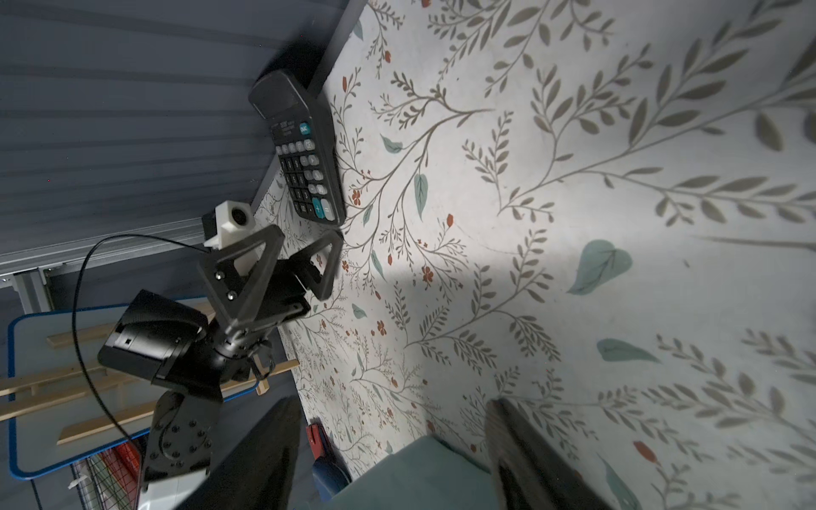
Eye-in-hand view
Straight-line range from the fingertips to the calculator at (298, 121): 0.267 m.
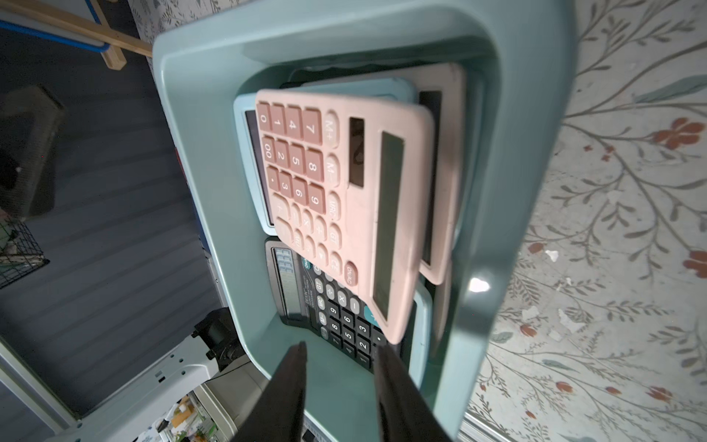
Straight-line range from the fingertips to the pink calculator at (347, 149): 0.090 m.
